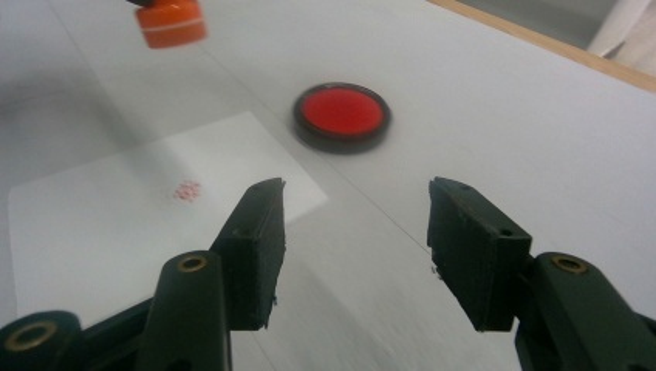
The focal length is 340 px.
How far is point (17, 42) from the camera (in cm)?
29.3
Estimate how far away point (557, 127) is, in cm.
25.5
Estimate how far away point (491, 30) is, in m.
0.377
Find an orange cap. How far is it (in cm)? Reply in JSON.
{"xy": [172, 23], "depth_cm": 13.3}
